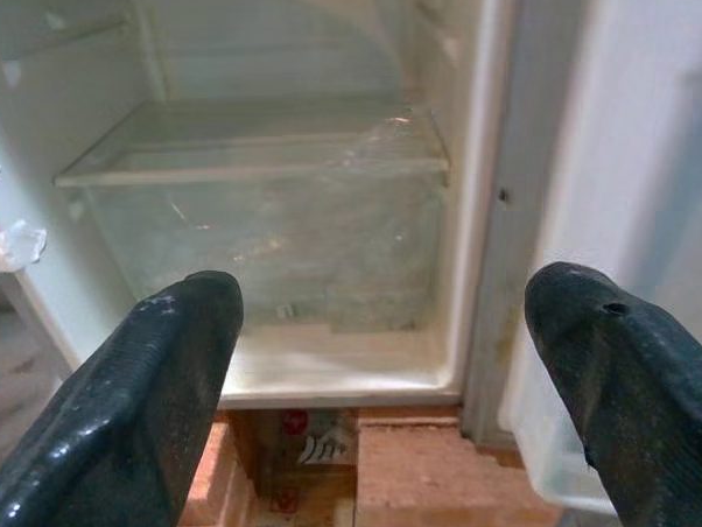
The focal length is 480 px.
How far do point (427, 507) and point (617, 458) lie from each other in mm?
440

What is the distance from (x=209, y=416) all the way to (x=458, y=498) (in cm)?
44.9

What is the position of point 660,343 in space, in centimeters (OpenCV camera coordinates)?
(4.4, 1.1, 6.6)

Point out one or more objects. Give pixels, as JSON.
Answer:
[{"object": "glass shelf", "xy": [252, 156]}, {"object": "clear drawer", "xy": [265, 238]}]

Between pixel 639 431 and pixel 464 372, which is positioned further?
pixel 464 372

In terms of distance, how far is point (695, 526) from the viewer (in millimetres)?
59

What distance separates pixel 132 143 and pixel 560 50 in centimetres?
49.0

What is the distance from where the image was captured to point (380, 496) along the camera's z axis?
18.55 inches

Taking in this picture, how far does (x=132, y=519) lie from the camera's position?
6.2 centimetres

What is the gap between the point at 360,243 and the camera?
49.7 cm

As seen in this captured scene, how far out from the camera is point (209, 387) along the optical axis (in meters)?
0.08

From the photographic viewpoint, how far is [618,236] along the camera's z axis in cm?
22.5

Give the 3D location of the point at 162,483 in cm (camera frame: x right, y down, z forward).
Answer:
(-2.6, 3.1, 6.7)

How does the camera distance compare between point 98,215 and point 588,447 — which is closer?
point 588,447

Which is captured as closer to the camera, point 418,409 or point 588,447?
point 588,447

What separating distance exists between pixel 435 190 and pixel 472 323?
13.2 cm

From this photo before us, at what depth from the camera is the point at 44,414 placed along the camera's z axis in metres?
0.06

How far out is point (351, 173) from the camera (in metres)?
0.45
